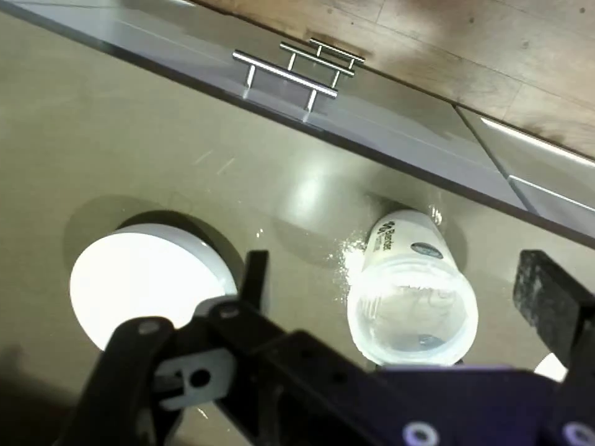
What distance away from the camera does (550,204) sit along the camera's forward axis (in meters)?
0.498

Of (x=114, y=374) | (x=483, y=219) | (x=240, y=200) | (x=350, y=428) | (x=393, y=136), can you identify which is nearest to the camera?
(x=350, y=428)

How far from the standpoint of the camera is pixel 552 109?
1198 mm

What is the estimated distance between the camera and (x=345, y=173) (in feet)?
1.381

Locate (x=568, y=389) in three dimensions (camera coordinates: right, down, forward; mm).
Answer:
(47, 29, 77)

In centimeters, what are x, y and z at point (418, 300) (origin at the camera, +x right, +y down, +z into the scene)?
(8.6, 5.5, 32.2)

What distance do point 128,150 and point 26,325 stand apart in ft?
0.953

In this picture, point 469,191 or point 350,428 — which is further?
point 469,191

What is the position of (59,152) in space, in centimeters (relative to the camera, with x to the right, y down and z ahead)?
(-24.1, -7.2, 47.0)

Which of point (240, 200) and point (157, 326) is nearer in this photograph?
point (157, 326)

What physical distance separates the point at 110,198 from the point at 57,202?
0.062 meters

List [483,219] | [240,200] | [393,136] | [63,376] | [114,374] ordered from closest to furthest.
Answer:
[114,374]
[483,219]
[240,200]
[393,136]
[63,376]

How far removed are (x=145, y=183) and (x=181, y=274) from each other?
10.6 centimetres

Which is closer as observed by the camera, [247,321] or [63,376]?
[247,321]

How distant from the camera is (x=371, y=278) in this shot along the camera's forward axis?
0.319m

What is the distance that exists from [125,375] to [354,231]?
362 millimetres

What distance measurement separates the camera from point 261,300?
0.424 ft

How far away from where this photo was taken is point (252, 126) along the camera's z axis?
421 millimetres

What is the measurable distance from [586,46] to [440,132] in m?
0.735

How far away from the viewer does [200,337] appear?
0.371 feet

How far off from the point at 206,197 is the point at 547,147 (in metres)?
0.917

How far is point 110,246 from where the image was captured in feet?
1.395

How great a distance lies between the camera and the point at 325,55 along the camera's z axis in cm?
112.8
